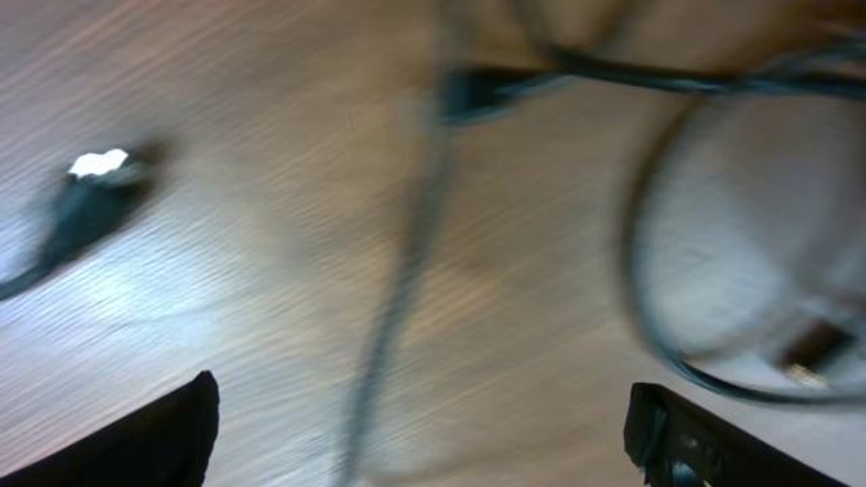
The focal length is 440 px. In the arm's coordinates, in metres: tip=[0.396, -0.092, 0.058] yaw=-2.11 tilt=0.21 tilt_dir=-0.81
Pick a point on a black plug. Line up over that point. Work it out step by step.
Black plug: at (106, 184)
Spot straight below the gripper: (419, 294)
Gap right in the image: about -0.106 m
Gap up in the image: about 0.041 m
Image right, in the arm's axes = (cos(yaw), sin(yaw)) = (cos(-2.11), sin(-2.11)) = (-0.513, -0.858)
Image up, in the arm's axes = (-sin(yaw), cos(yaw)) = (0.858, -0.513)
Move = gap right * image right + gap up * image up = -0.106 * (-0.513, -0.858) + 0.041 * (0.858, -0.513) = (0.090, 0.070) m
New position = tip + move = (0.396, -0.092) + (0.090, 0.070) = (0.486, -0.022) m
Length of the move = sqrt(0.090^2 + 0.070^2) = 0.114 m
Lined up to begin with (within 0.02 m)? 0.114 >= 0.02, so no
